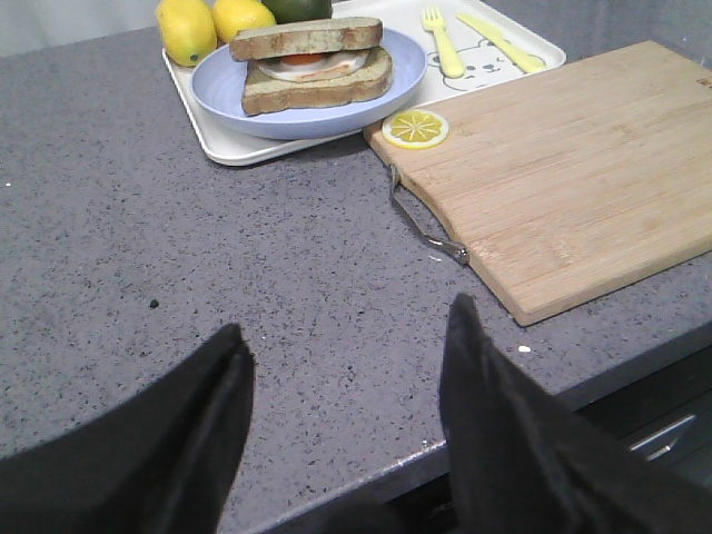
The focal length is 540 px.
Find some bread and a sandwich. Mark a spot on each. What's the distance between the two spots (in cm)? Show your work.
Bread: pixel (265, 95), depth ≈ 49.5 cm
Sandwich: pixel (325, 61), depth ≈ 50.9 cm
Gap across the image ≈ 6.4 cm
Depth gap = 50.9 - 49.5 = 1.4 cm
Distance = √(gap across the image² + depth gap²) = √(6.4² + 1.4²) = 6.6 cm
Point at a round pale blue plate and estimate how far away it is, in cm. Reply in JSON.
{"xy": [218, 77], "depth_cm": 54.0}
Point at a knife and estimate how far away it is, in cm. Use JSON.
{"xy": [530, 63], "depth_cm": 56.4}
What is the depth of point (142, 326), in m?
0.355
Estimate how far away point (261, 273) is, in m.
0.384
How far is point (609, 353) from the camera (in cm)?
32.2
